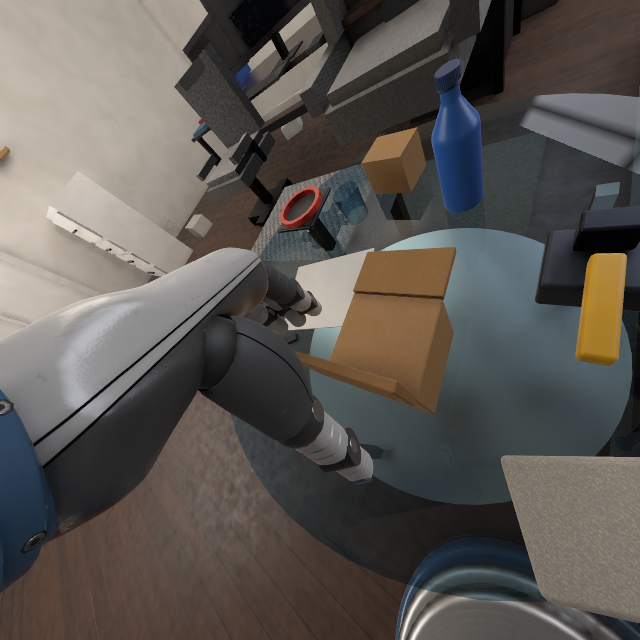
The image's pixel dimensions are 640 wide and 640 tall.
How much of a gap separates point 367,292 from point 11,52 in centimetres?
510.6

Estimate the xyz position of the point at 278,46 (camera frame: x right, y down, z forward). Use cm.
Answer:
(-31.2, -205.5, 181.7)

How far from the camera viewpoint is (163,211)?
3.963 meters

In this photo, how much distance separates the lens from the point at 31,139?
2864mm

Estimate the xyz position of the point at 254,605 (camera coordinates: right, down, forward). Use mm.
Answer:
(-282, 1227, 1039)

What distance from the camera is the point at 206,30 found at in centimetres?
200.5

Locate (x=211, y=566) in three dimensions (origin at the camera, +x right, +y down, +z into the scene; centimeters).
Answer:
(-54.9, 124.7, 122.3)

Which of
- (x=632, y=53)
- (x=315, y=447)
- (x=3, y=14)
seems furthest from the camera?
(x=3, y=14)

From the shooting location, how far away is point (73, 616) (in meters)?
1.602

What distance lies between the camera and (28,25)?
2736mm

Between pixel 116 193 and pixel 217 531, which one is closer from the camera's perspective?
pixel 217 531

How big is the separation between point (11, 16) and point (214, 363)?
5365 millimetres

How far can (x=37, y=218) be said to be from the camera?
2984 mm

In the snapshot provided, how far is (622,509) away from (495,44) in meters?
2.182

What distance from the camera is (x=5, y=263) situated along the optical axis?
2851 mm

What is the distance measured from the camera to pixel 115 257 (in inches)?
141.41

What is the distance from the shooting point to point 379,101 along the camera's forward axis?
1.363 meters

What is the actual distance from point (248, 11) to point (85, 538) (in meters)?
4.125

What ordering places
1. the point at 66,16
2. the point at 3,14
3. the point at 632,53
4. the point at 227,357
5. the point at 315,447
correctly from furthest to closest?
the point at 66,16
the point at 3,14
the point at 632,53
the point at 315,447
the point at 227,357

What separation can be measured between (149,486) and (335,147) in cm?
330.7

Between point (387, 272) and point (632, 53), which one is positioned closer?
point (387, 272)

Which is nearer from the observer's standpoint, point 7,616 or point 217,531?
point 217,531

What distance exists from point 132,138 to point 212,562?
503.7cm
